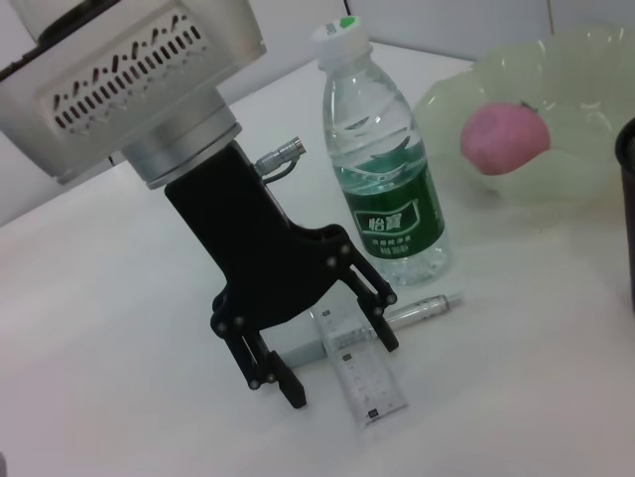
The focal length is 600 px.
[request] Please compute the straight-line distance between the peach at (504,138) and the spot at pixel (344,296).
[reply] About 16.6 cm.
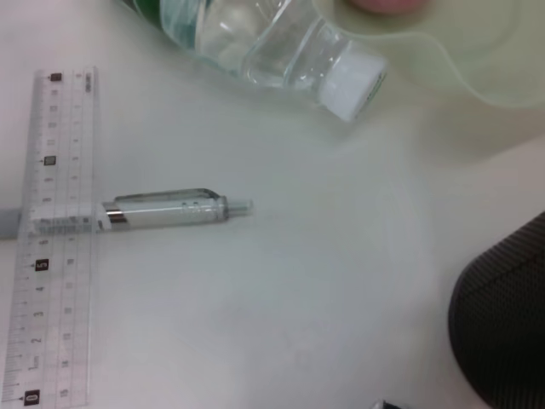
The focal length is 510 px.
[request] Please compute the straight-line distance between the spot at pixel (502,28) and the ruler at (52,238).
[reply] About 25.6 cm.
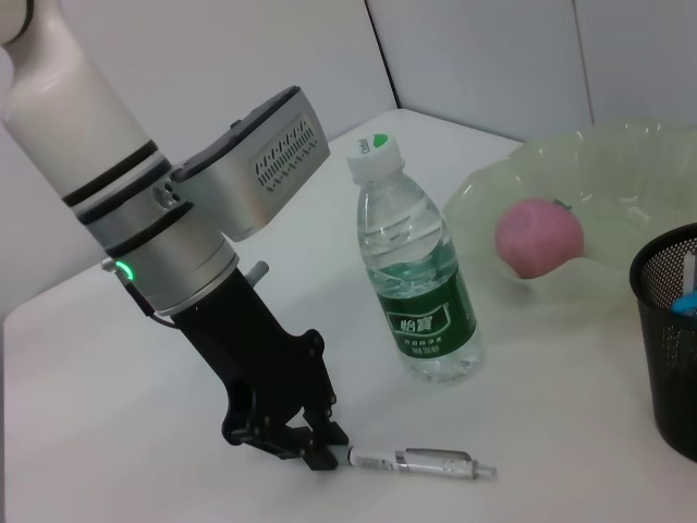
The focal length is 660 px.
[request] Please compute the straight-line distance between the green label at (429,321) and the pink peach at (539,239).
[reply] About 12.0 cm.
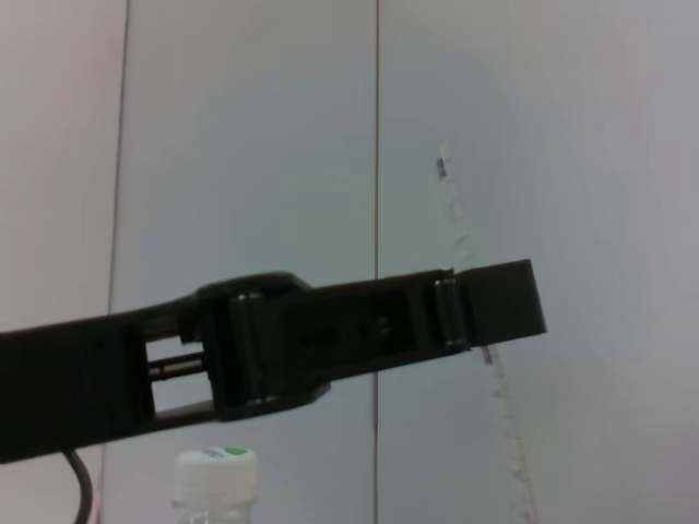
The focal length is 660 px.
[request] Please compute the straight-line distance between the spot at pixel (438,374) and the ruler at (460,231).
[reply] About 11.3 cm.
